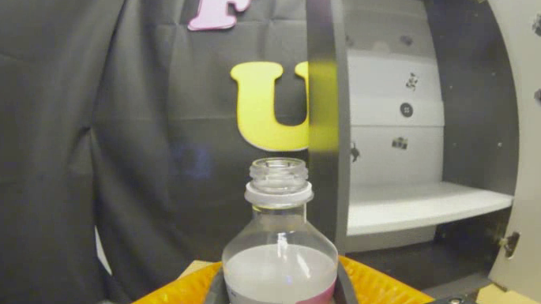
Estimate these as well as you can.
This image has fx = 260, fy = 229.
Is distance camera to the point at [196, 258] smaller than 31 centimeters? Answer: No
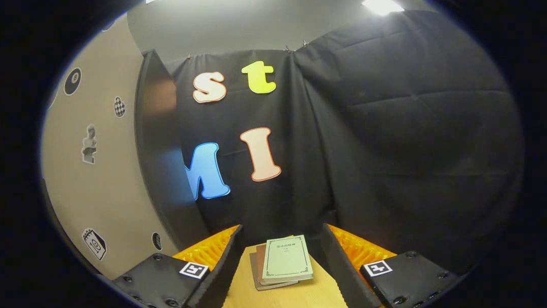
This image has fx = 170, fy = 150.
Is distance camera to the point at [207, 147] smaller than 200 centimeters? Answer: Yes
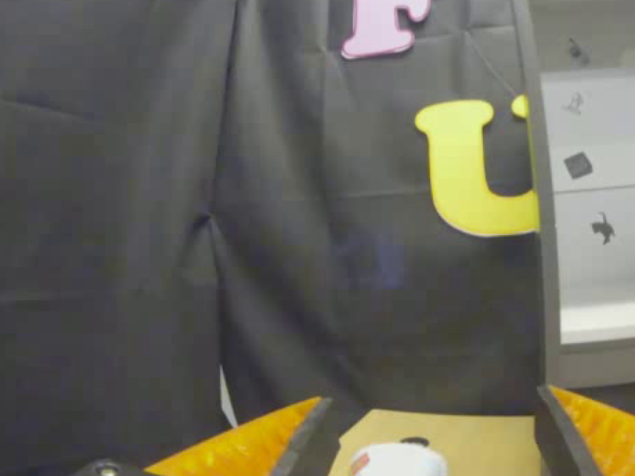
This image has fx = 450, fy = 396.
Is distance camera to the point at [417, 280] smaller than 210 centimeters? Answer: Yes
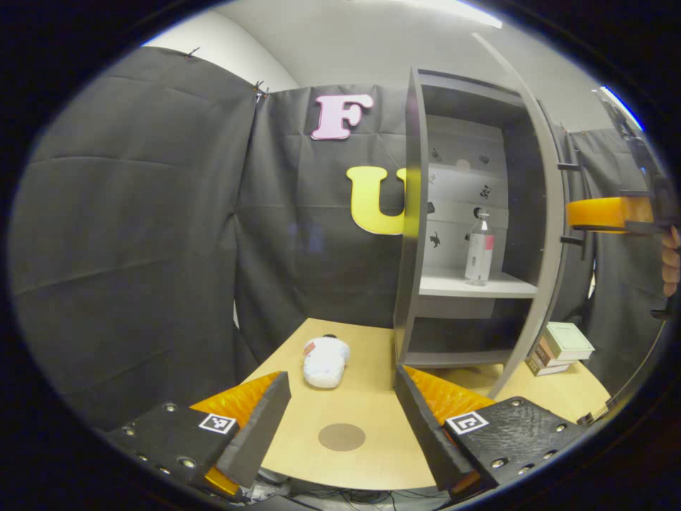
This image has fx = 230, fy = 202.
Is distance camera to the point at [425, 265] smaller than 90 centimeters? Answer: Yes
